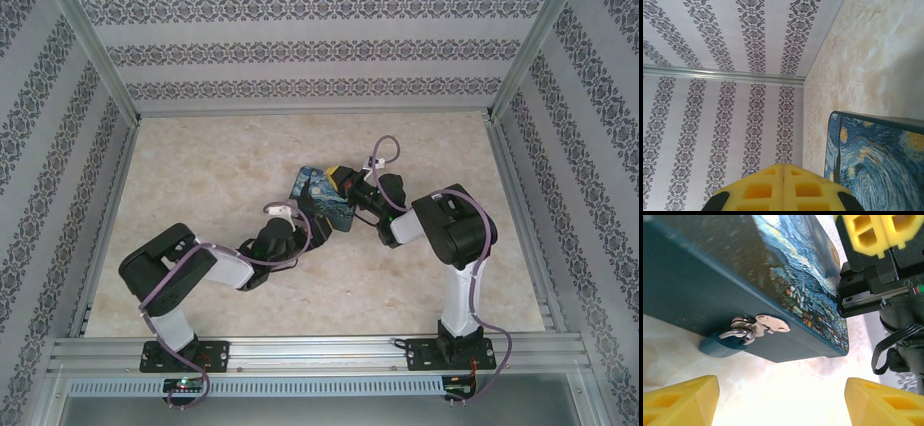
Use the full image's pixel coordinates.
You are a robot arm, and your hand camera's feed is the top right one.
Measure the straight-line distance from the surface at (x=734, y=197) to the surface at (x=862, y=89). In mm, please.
245 millimeters

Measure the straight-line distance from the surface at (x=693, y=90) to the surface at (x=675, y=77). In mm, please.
103 millimeters

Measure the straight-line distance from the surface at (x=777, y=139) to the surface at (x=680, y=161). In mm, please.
399 millimeters

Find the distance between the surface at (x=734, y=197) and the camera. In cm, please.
6 centimeters

